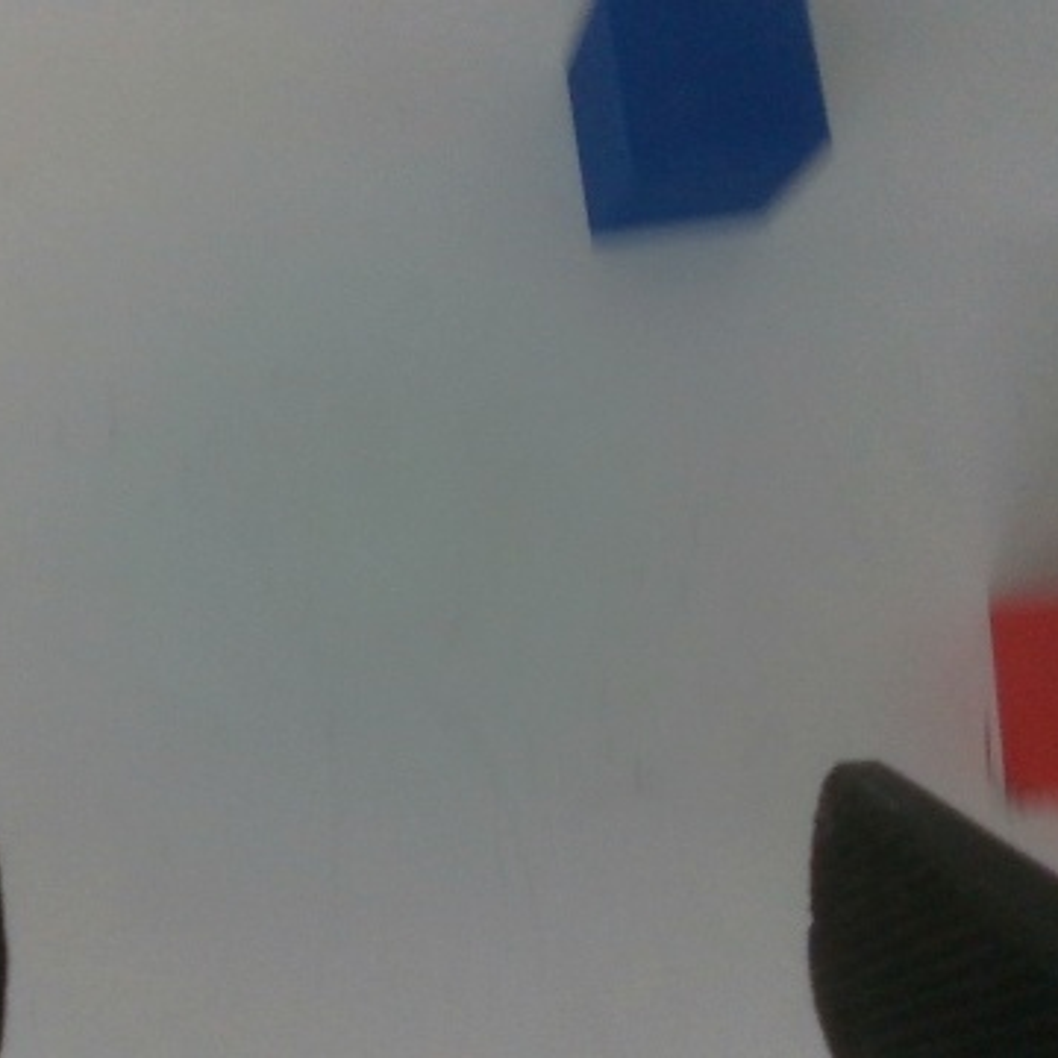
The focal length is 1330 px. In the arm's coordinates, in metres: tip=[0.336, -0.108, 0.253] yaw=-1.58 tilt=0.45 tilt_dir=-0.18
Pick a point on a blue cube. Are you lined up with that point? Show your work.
Blue cube: at (697, 98)
Going straight down, the gripper lands at: (321, 718)
Error right in the image ≈ 0.095 m
Error up in the image ≈ 0.149 m
Image right, in the arm's axes = (cos(yaw), sin(yaw)) = (cos(-1.58), sin(-1.58)) = (-0.009, -1.000)
Image up, in the arm's axes = (-sin(yaw), cos(yaw)) = (1.000, -0.009)
Move = error right × image right + error up × image up = 0.095 × (-0.009, -1.000) + 0.149 × (1.000, -0.009) = (0.148, -0.096) m
New position = tip + move = (0.336, -0.108) + (0.148, -0.096) = (0.484, -0.204) m
Length of the move = √(0.148² + (-0.096)²) = 0.176 m
Lined up (within 0.02 m)? 0.176 ≥ 0.02, so no
